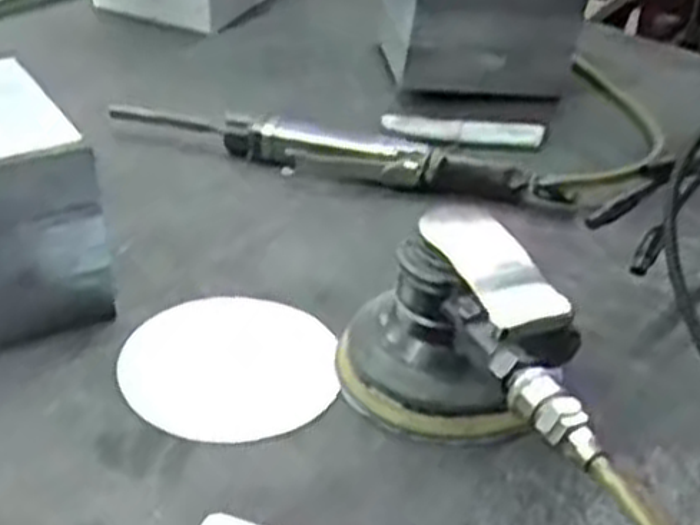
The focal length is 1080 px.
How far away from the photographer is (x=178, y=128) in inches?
30.54

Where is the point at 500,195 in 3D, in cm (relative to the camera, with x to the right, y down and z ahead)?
(10.0, -4.5, 72.6)

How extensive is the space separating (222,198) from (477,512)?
0.317m

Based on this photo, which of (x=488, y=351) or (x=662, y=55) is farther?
(x=662, y=55)

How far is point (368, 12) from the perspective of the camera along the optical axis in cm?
95.2

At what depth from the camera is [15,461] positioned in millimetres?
498

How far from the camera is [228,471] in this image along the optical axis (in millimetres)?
501

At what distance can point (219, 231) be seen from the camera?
0.690 metres

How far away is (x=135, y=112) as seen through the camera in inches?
31.41

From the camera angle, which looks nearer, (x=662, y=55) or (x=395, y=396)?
(x=395, y=396)

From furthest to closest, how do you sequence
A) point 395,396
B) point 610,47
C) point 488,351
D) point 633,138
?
point 610,47 → point 633,138 → point 395,396 → point 488,351

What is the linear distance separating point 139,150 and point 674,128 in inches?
17.45

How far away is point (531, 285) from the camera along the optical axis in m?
0.491

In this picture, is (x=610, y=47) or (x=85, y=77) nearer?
(x=85, y=77)

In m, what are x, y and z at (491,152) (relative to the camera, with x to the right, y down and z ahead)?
(0.103, -0.080, 0.794)

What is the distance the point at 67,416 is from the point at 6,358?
61mm

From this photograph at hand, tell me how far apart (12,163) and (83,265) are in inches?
2.73

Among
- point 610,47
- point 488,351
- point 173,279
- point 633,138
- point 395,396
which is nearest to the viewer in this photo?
point 488,351

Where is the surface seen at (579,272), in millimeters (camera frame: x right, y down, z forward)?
(141, 6, 673)

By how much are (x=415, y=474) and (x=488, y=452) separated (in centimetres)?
3.7

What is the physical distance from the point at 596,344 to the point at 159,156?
0.337 metres

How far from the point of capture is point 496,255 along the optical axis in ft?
1.669

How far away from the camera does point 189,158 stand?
0.758m
